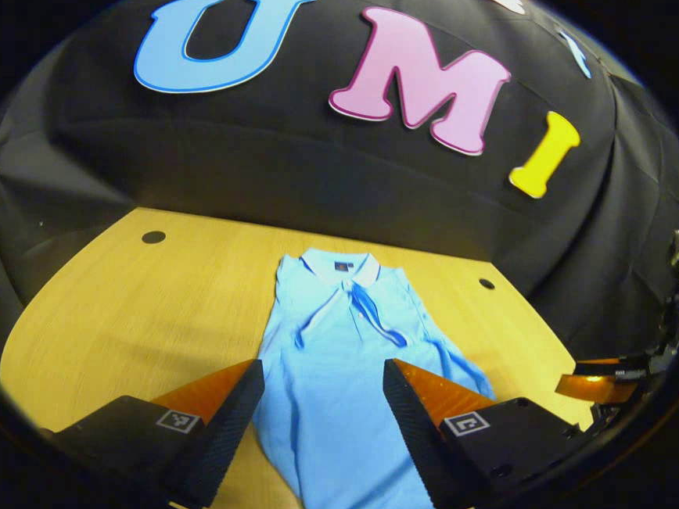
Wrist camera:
distance from camera to the surface at <493, 241>?
62.9 cm.
Between the surface at <264, 73> and the surface at <364, 156>, which is further from where the shot was taken?
The surface at <364, 156>.
How far does the camera sit from the surface at <147, 153>?
36.1 cm.
For this image, is the camera closer to the surface at <436, 288> or not, when compared with the surface at <248, 389>?
Nope.
is the surface at <317, 400> closer than 40 cm to the camera
Yep.
What's the length of the vector from the surface at <493, 241> to the surface at <248, 389>?
73.0 cm.
How much is the distance from the surface at <317, 400> to the surface at <436, 288>?
38.3 cm.
